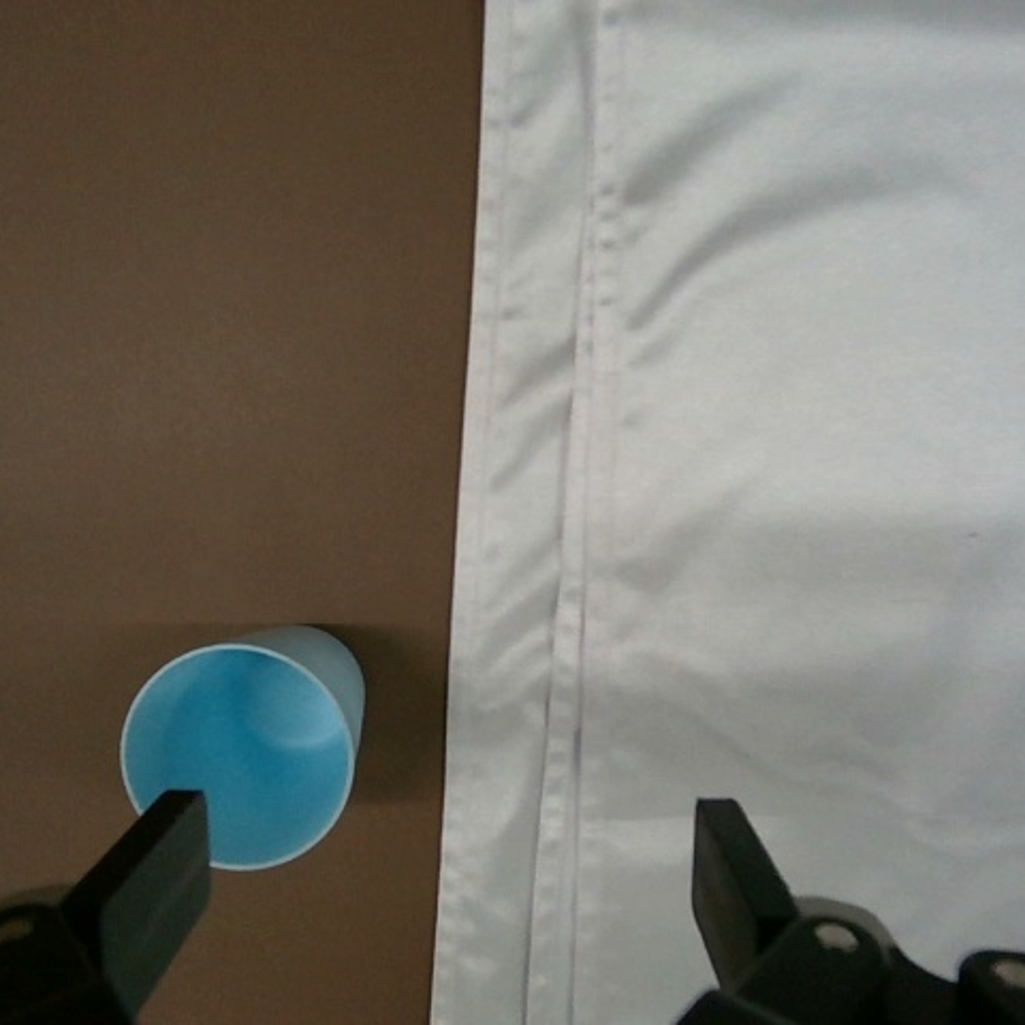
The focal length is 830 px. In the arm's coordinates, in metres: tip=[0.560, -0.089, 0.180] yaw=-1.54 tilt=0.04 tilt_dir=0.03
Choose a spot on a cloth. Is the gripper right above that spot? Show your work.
Cloth: at (823, 470)
Spot straight below the gripper: (480, 650)
Offset right in the picture ≈ 0.143 m
Offset up in the picture ≈ 0.073 m
Picture right, in the arm's axes = (cos(yaw), sin(yaw)) = (cos(-1.54), sin(-1.54)) = (0.031, -1.000)
Picture up, in the arm's axes = (-sin(yaw), cos(yaw)) = (1.000, 0.031)
Move = offset right · picture right + offset up · picture up = 0.143 · (0.031, -1.000) + 0.073 · (1.000, 0.031) = (0.077, -0.141) m
Goal = tip + move = (0.560, -0.089) + (0.077, -0.141) = (0.637, -0.230) m
Length of the move = √(0.077² + (-0.141)²) = 0.161 m
Lined up (within 0.02 m)? 0.161 ≥ 0.02, so no
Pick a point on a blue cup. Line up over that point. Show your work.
Blue cup: at (248, 720)
Spot straight below the gripper: (480, 650)
Offset right in the picture ≈ -0.099 m
Offset up in the picture ≈ -0.029 m
Picture right, in the arm's axes = (cos(yaw), sin(yaw)) = (cos(-1.54), sin(-1.54)) = (0.031, -1.000)
Picture up, in the arm's axes = (-sin(yaw), cos(yaw)) = (1.000, 0.031)
Move = offset right · picture right + offset up · picture up = -0.099 · (0.031, -1.000) + (-0.029) · (1.000, 0.031) = (-0.032, 0.098) m
Goal = tip + move = (0.560, -0.089) + (-0.032, 0.098) = (0.528, 0.009) m
Length of the move = √((-0.032)² + 0.098²) = 0.103 m
Already lined up (within 0.02 m)? 0.103 ≥ 0.02, so no
